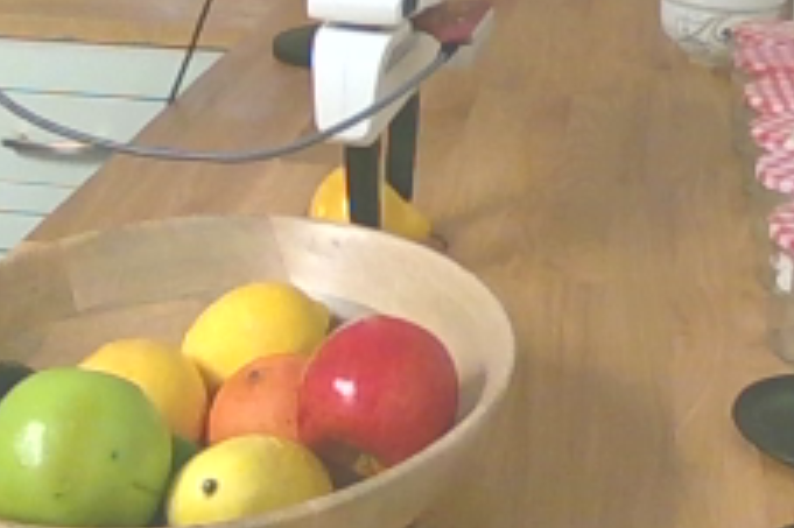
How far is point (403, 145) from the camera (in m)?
1.038
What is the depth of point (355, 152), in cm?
94.8
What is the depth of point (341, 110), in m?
0.890
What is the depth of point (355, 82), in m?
0.884
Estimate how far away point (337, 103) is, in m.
0.889
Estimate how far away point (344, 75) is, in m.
0.885
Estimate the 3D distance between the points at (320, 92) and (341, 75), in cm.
1.9
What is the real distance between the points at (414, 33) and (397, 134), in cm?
8.9
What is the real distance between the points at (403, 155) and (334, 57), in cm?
17.3
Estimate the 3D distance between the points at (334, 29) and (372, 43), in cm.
2.9
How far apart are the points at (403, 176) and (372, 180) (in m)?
0.091
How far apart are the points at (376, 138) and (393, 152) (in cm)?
10.3
